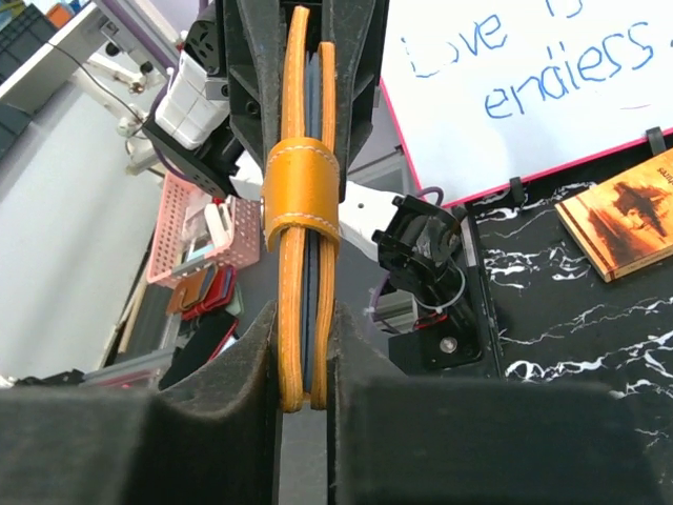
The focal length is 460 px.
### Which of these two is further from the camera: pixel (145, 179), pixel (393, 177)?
pixel (145, 179)

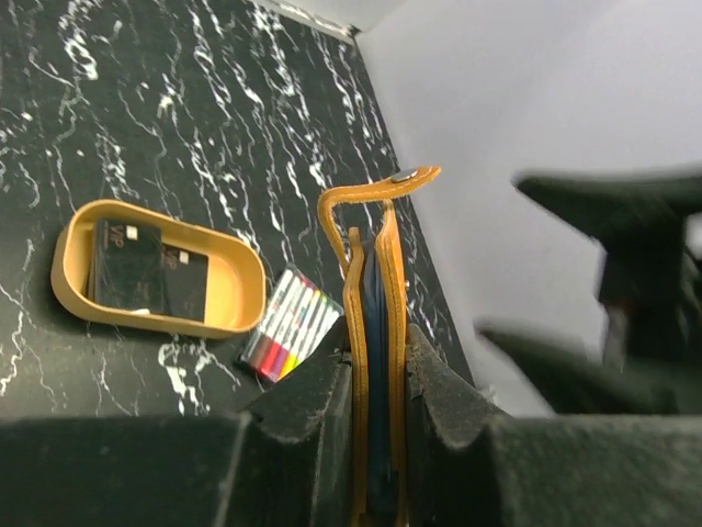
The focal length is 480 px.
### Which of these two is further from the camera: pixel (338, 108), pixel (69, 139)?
pixel (338, 108)

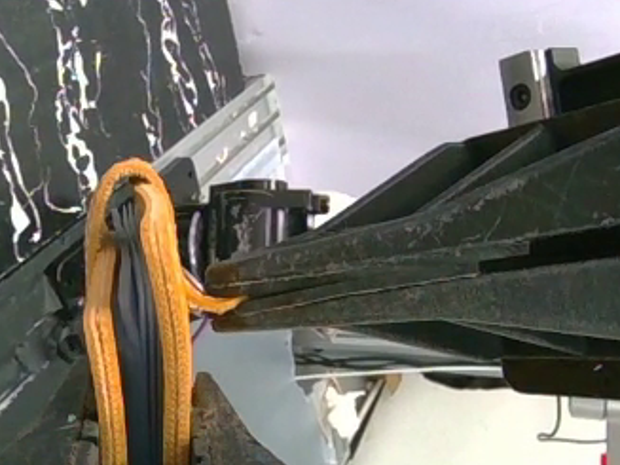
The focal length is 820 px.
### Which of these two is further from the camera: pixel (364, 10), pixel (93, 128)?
pixel (364, 10)

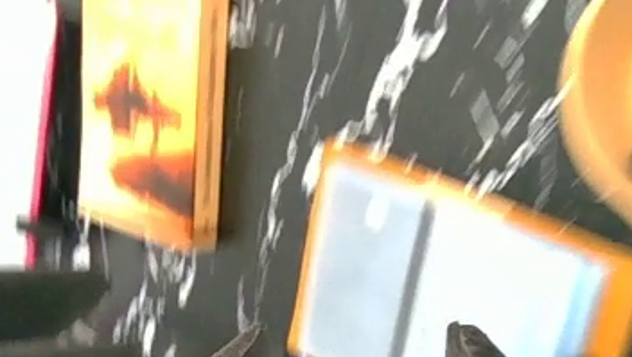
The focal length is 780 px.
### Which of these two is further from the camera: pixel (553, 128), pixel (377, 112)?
pixel (377, 112)

